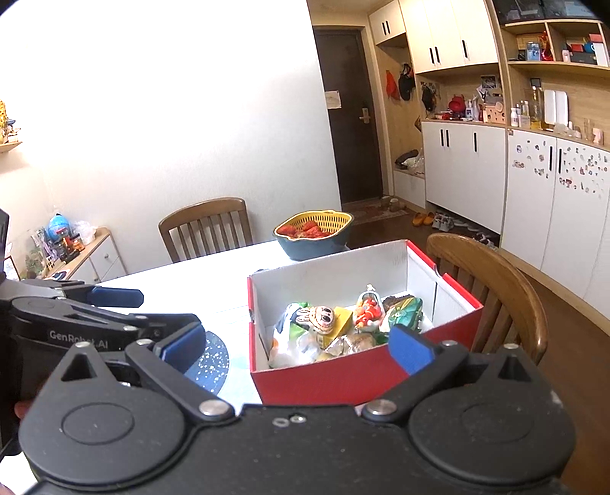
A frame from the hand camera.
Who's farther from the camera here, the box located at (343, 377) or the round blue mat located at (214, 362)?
The round blue mat
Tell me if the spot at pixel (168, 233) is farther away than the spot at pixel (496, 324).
Yes
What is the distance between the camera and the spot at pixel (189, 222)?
53.2 inches
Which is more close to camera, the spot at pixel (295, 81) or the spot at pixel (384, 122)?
The spot at pixel (295, 81)
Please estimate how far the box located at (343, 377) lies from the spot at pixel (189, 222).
49.6 inches
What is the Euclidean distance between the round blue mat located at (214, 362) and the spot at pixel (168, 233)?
41.5 inches
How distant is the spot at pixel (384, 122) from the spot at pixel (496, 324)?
115.2 inches
